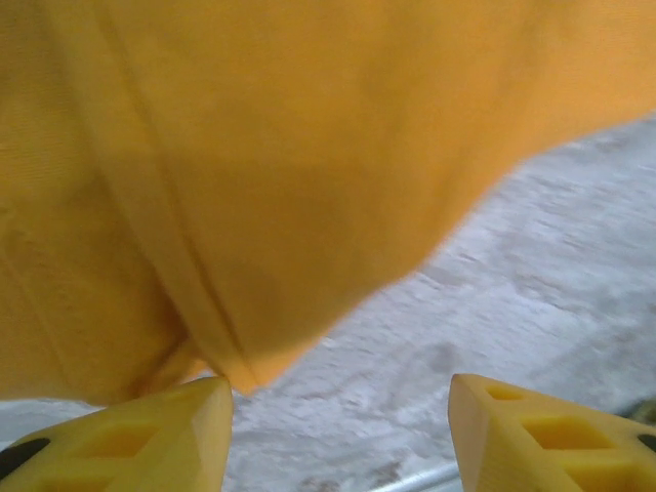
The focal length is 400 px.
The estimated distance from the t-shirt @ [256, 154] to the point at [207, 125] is 1.0 cm.
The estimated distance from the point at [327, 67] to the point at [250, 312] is 5.3 cm.
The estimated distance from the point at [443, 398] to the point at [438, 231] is 11.1 cm.
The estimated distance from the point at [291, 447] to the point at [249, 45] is 14.1 cm.
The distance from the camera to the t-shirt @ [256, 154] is 7.6 cm.
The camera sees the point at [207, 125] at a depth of 7.1 cm.
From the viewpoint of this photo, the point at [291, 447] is 15.4 cm away.
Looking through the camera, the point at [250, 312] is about 8.9 cm away.
